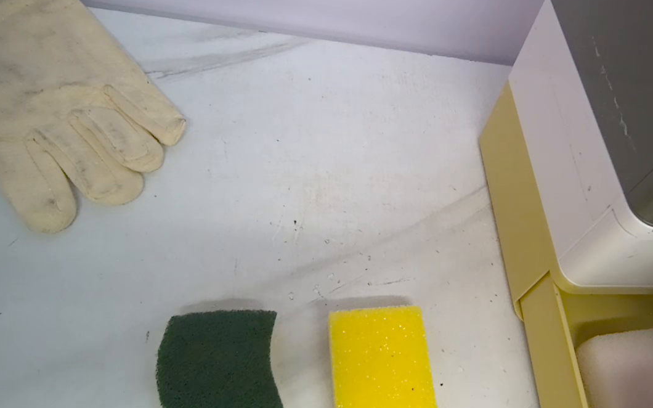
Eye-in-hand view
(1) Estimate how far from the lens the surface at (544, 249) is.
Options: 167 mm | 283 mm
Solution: 283 mm
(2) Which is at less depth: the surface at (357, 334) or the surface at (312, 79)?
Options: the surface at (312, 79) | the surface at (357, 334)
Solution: the surface at (357, 334)
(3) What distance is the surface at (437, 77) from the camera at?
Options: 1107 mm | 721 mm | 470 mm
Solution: 470 mm
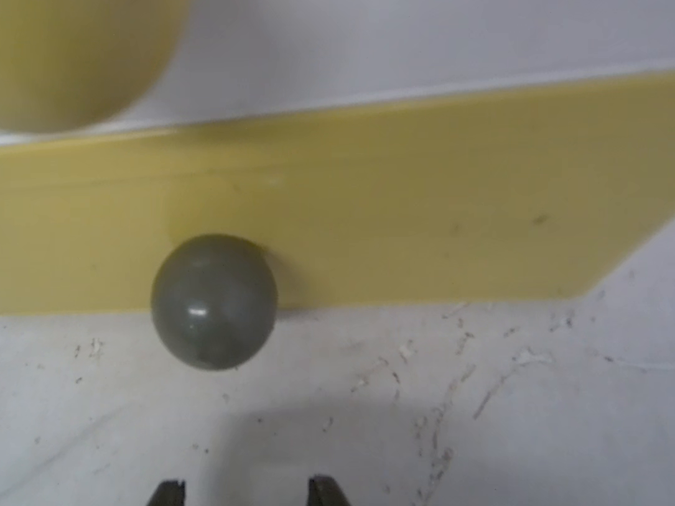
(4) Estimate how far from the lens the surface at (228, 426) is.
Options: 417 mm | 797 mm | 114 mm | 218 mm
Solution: 114 mm
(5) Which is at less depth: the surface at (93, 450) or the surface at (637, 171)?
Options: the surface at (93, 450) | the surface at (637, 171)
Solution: the surface at (637, 171)
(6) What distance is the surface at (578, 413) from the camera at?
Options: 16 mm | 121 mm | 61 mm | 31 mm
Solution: 121 mm
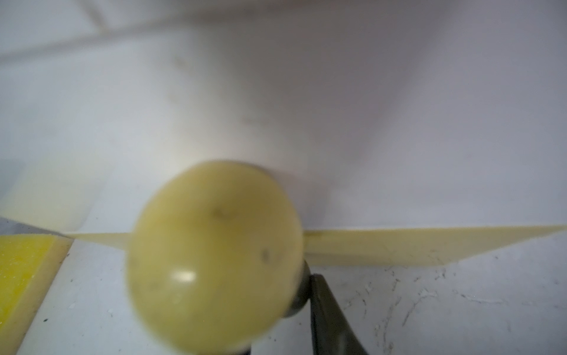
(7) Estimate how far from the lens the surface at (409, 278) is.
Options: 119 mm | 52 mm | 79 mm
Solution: 119 mm
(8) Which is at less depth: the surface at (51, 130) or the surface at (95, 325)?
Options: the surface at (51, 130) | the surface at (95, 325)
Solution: the surface at (51, 130)
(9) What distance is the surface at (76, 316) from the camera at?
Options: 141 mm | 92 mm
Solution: 141 mm
